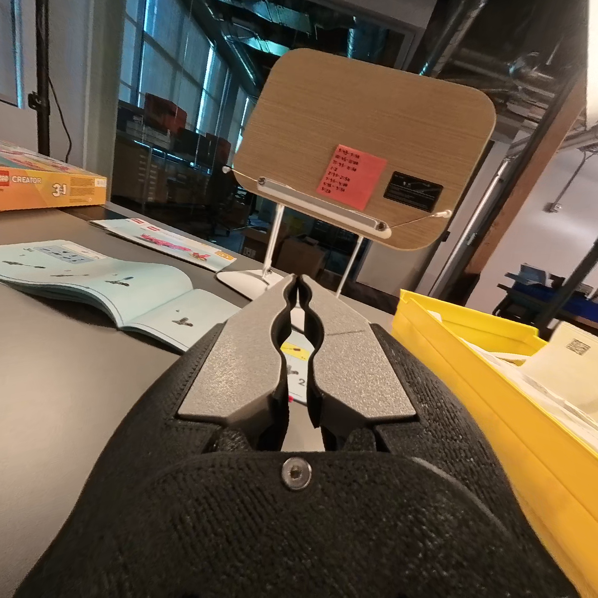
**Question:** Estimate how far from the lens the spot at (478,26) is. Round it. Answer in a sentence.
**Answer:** The spot at (478,26) has a depth from the camera of 2.37 meters.

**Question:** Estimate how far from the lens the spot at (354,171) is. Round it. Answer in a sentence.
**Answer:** The spot at (354,171) has a depth from the camera of 0.37 meters.

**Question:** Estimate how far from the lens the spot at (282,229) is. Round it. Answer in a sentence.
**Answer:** The spot at (282,229) has a depth from the camera of 3.18 meters.

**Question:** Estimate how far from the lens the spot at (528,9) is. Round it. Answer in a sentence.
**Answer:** The spot at (528,9) has a depth from the camera of 2.17 meters.

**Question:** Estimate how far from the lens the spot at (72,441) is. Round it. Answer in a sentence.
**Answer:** The spot at (72,441) has a depth from the camera of 0.14 meters.

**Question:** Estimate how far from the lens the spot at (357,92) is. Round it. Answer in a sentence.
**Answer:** The spot at (357,92) has a depth from the camera of 0.37 meters.

